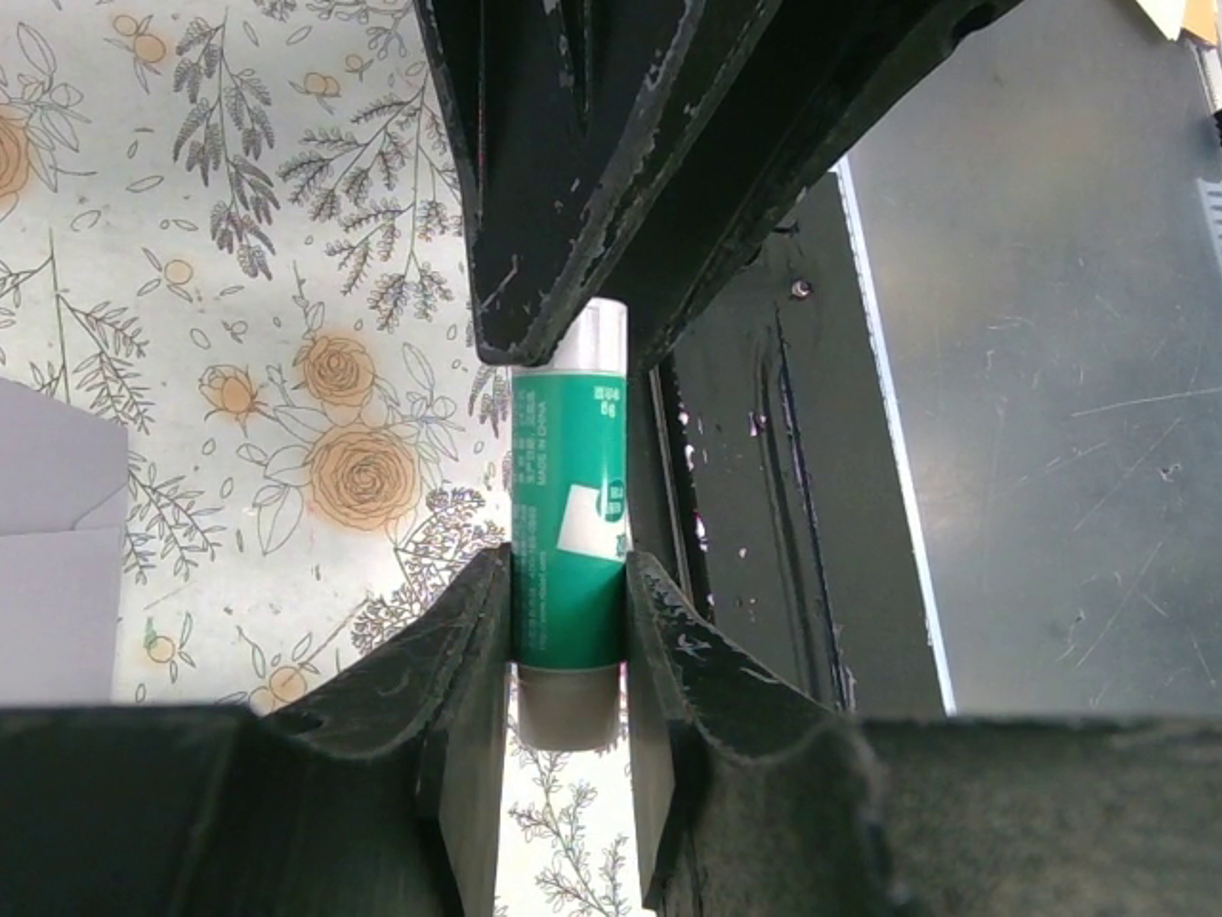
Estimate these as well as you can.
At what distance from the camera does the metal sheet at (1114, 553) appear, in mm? 465 mm
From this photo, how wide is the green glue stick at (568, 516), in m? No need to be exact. 0.02 m
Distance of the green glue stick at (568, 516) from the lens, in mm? 130 mm
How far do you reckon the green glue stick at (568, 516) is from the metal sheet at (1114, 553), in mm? 456 mm
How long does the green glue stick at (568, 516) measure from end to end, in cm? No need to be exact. 7 cm
